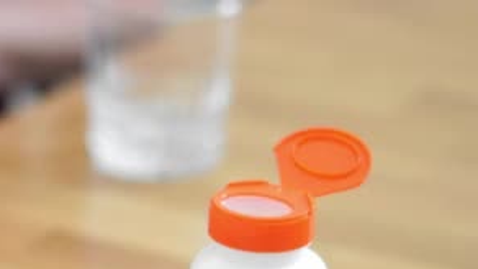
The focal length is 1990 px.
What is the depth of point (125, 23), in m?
1.043
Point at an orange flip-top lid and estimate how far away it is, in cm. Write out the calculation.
Location: (292, 196)
Opposite edges: (218, 241), (359, 140)
Apparent span = sqrt((359 - 218)**2 + (241 - 140)**2) = 173 px
True span ~ 6.3 cm
Distance = focal length * true span / apparent span = 1990 * 6.3 / 173 = 72.5 cm
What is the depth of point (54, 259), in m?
0.895
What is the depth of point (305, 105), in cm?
106.9
